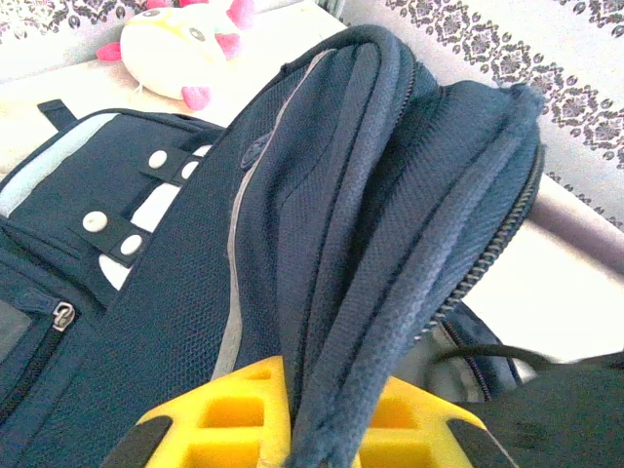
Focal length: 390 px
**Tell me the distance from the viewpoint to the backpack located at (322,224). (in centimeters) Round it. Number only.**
9

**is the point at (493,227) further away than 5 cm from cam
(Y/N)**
Y.

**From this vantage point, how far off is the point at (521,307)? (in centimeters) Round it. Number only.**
44

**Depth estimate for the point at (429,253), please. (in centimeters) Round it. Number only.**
7

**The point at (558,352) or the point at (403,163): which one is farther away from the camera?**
point at (558,352)

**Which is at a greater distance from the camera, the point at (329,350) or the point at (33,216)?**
point at (33,216)

